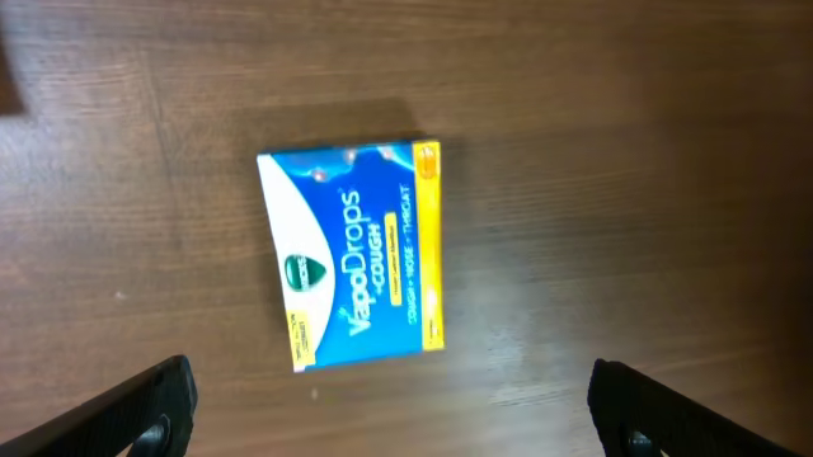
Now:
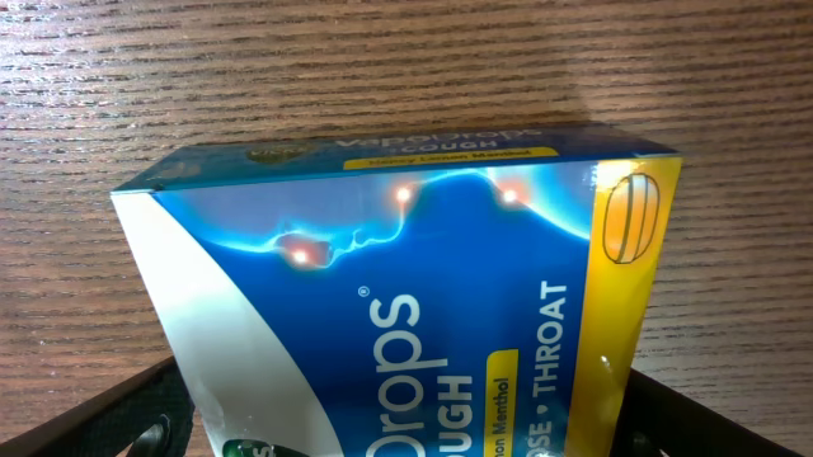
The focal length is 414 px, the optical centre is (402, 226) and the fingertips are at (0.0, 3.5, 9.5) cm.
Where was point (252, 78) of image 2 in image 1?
[292, 121]
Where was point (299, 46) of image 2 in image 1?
[309, 110]
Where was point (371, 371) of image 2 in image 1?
[343, 223]
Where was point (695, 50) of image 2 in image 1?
[457, 107]
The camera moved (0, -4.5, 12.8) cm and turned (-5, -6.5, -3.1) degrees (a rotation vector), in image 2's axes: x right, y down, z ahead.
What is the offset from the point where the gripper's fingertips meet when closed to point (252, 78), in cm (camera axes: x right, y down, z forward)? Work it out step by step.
In image 1: (292, 121)
Lens distortion: small
With the camera's turn undone = (292, 121) rotated by (5, 6.5, 3.1) degrees = (346, 80)
Parallax in x = 346 - 252 = 94 px
Pixels from centre = 346 - 402 = -56 px
Depth = (focal length * move right - pixels from centre * move ahead) / parallax = (414 * 0 - (-56) * 12.8) / 94 = (0 - (-716.8)) / 94 = 716.8 / 94 = 7.6 cm
Right of the camera = (x - centre x) * depth / focal length = (252 - 402) * 7.6 / 414 = -2.8 cm
Down from the camera = (y - centre y) * depth / focal length = (78 - 226) * 7.6 / 414 = -2.7 cm
Offset = (right, down, depth) - fingertips = (-2.8, -2.7, 7.6) - (0.0, 3.5, 9.5) = (-2.8, -6.2, -1.9) cm
Between the fingers? no
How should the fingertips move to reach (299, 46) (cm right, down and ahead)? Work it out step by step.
In image 1: (309, 110)
Lens distortion: small
With the camera's turn undone = (309, 110) rotated by (5, 6.5, 3.1) degrees = (363, 69)
Parallax in x = 363 - 299 = 64 px
Pixels from centre = 363 - 402 = -39 px
Depth = (focal length * move right - pixels from centre * move ahead) / parallax = (414 * 0 - (-39) * 12.8) / 64 = (0 - (-499.2)) / 64 = 499.2 / 64 = 7.8 cm
Right of the camera = (x - centre x) * depth / focal length = (299 - 402) * 7.8 / 414 = -1.9 cm
Down from the camera = (y - centre y) * depth / focal length = (46 - 226) * 7.8 / 414 = -3.4 cm
Offset = (right, down, depth) - fingertips = (-1.9, -3.4, 7.8) - (0.0, 3.5, 9.5) = (-1.9, -6.9, -1.7) cm
Between the fingers? no
